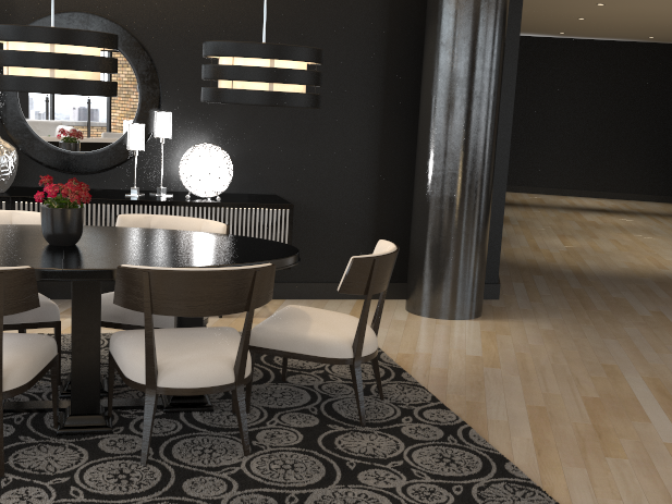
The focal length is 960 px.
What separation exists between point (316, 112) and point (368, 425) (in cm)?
310

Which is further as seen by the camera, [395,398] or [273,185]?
[273,185]

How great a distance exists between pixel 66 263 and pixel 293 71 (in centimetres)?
124

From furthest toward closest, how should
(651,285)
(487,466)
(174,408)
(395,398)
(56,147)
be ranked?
(651,285), (56,147), (395,398), (174,408), (487,466)

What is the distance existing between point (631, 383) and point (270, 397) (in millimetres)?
2076

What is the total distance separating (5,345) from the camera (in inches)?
148

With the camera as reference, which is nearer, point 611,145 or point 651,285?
point 651,285

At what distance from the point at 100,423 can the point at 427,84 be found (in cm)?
351

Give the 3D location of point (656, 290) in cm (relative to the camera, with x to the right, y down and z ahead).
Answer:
(277, 33, 828)

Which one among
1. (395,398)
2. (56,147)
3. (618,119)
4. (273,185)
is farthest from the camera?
(618,119)

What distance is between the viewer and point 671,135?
658 inches

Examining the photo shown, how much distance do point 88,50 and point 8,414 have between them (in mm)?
1617

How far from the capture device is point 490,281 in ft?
24.4

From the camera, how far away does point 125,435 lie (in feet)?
13.3

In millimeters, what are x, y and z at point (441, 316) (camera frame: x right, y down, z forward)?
(735, 448, 6664)

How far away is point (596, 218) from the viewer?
13745 mm

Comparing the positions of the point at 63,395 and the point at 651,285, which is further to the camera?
the point at 651,285

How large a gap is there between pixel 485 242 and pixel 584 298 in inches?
57.3

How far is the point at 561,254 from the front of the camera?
10.1 metres

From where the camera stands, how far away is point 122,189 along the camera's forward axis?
6.60 meters

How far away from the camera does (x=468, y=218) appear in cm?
657

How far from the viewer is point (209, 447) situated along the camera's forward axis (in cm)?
396

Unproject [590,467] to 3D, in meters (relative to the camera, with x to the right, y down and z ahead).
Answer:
(1.08, 0.91, 4.02)
